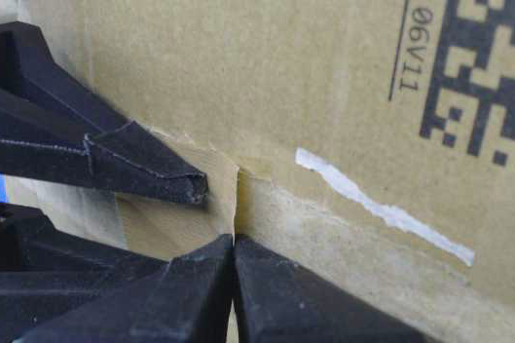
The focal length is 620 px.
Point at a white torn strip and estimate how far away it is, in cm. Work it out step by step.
Location: (378, 208)
Edges: (295, 154), (472, 263)
Apparent size = √((472 − 295)² + (263 − 154)²) = 208 px
Physical size ≈ 4.5 cm
Distance = focal length × physical size ÷ apparent size = 620 × 4.5 ÷ 208 = 13.4 cm
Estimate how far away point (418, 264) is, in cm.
12.6
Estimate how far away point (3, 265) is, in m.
0.186
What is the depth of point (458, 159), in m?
0.111
